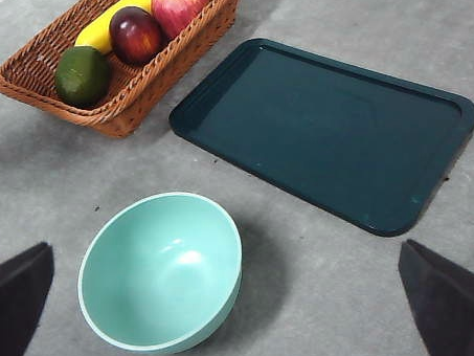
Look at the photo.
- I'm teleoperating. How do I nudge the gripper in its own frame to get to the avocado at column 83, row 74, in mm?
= left: 154; down: 44; forward: 398
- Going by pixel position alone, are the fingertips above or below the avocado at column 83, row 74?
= below
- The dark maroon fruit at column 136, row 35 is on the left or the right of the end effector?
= left
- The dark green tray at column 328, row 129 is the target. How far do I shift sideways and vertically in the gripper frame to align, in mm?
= right: 97; down: 79
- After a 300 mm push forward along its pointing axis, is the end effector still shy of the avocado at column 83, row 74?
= yes
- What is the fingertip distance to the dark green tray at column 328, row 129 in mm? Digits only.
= 343
